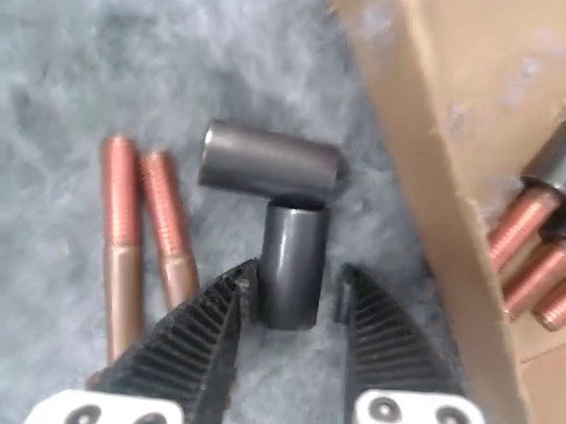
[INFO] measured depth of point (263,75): 10.8 cm
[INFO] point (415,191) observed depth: 10.7 cm
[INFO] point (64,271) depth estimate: 10.6 cm
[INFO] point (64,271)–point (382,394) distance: 8.5 cm
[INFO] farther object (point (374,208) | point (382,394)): point (374,208)
